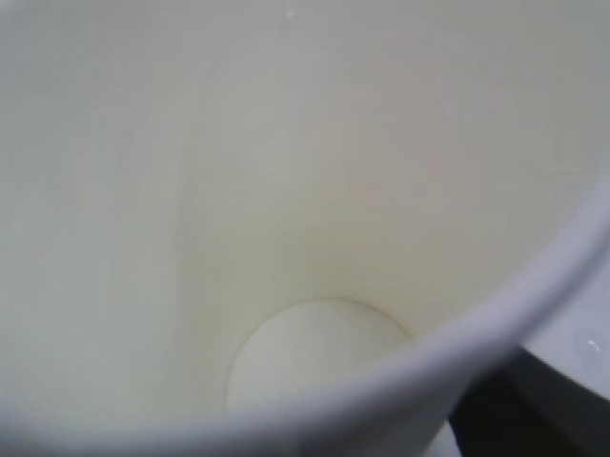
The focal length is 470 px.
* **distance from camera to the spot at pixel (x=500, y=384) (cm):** 7.9
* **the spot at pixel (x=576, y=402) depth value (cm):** 6.9
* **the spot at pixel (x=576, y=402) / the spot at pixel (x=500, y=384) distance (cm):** 1.2
